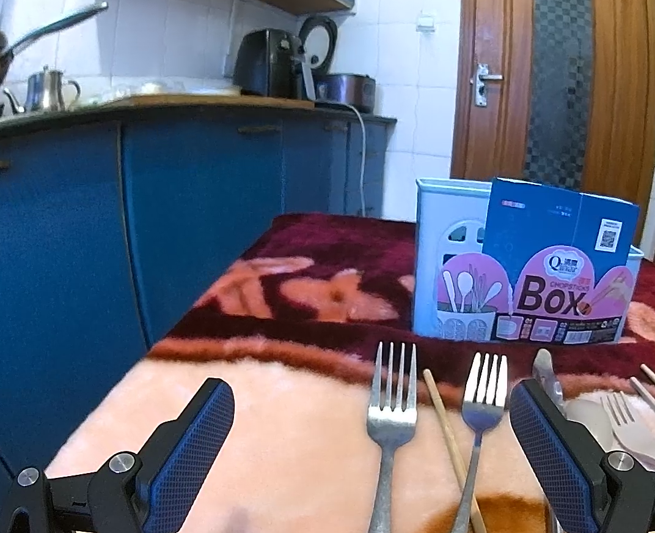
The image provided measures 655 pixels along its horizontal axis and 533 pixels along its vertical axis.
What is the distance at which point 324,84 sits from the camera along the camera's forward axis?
1.36 metres

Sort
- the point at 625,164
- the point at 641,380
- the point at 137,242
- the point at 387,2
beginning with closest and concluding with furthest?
the point at 641,380
the point at 137,242
the point at 625,164
the point at 387,2

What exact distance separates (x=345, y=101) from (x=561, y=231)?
1.30m

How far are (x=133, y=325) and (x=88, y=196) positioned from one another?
0.819ft

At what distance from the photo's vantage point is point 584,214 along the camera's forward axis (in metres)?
0.21

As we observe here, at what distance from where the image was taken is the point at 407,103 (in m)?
1.48

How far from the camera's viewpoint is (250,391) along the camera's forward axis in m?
0.21

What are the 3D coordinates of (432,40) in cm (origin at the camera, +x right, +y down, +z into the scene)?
(41.0, -95.5, 133.4)

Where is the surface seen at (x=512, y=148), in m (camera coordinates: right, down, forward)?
(0.717, -0.476, 1.312)

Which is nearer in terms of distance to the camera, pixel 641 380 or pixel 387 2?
pixel 641 380

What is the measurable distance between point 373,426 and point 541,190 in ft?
0.58

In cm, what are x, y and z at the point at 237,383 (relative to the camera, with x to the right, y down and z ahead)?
(-5.5, 6.9, 21.3)

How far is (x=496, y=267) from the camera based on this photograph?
0.23 m

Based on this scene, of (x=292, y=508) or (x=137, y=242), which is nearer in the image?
(x=292, y=508)

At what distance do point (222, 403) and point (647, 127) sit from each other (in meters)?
1.66

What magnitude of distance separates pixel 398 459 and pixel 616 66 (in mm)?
1616

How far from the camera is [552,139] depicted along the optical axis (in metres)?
1.23

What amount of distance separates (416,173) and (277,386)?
4.872ft

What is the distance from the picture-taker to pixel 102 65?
0.85 m

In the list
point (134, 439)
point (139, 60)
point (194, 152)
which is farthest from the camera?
point (139, 60)

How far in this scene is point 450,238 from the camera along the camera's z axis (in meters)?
0.24

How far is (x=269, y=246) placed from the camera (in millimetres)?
439

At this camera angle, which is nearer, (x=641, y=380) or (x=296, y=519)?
(x=296, y=519)
